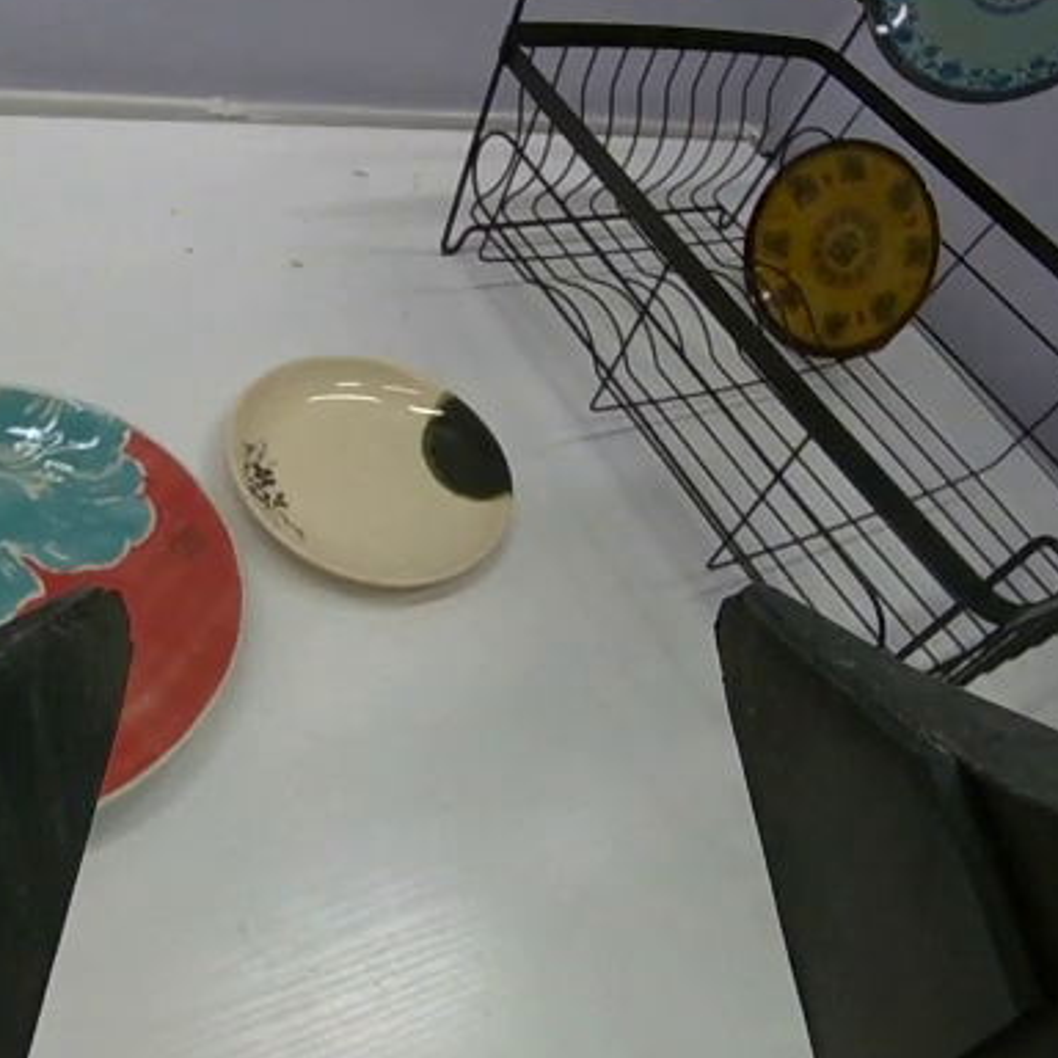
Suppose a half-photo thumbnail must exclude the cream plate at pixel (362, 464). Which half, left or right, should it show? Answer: Right
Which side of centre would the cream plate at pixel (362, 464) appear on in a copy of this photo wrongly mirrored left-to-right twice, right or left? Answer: Left
